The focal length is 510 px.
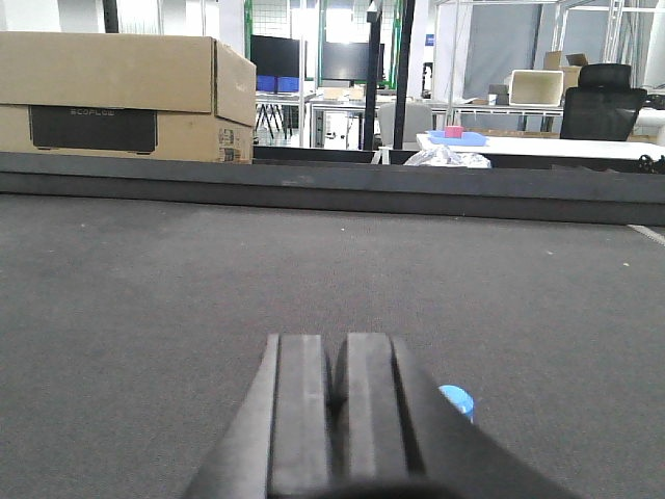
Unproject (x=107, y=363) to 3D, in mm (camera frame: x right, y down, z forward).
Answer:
(-192, 112, 443)

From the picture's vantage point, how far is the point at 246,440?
3.17 inches

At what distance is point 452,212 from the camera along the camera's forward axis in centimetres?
93.9

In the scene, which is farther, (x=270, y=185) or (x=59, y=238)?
(x=270, y=185)

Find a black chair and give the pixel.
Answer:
(604,99)

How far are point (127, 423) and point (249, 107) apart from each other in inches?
37.37

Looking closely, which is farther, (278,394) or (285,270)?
(285,270)

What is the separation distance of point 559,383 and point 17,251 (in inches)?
26.94

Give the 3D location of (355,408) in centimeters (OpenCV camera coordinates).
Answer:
(0.4, 2.9, 8.6)

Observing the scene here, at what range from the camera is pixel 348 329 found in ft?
1.666

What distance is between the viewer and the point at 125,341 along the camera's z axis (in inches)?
18.86

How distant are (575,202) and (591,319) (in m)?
0.441

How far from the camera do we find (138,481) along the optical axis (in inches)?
12.56

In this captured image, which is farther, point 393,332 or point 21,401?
point 393,332

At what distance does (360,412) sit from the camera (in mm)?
85

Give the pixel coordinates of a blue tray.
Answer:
[456,138]

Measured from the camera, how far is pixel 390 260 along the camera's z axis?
688mm

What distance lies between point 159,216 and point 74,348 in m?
0.420

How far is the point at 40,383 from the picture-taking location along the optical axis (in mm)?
416
